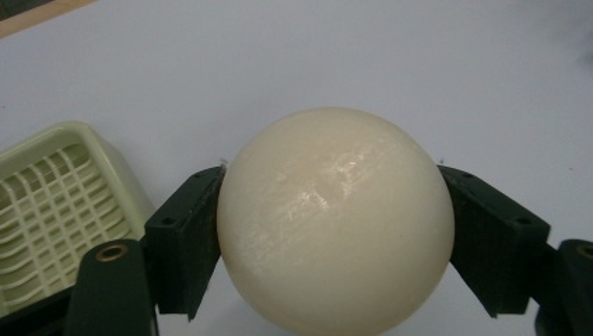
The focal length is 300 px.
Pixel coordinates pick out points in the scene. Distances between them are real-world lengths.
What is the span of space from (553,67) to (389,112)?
0.481 feet

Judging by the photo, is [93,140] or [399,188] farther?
[93,140]

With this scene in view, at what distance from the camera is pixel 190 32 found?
276 millimetres

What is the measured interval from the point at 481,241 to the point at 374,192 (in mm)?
30

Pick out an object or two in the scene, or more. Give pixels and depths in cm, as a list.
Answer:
- cream ball (336, 219): 7.1 cm

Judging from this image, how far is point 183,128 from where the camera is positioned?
0.225 meters

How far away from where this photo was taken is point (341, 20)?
0.278 m

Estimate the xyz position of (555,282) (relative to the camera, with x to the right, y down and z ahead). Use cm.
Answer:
(5.4, 2.4, 6.2)

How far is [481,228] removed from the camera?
75mm

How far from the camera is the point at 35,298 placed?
155mm

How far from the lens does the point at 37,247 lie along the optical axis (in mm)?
168

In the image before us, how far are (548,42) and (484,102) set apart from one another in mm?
98

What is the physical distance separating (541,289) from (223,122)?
0.664 ft

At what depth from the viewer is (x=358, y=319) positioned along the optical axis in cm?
6.8

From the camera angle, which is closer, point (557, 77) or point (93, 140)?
point (93, 140)

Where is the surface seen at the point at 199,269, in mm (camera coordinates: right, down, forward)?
(-24, 25, 75)

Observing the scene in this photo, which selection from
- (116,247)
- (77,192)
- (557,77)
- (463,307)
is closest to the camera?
(116,247)

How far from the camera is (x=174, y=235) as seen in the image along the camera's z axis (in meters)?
0.065
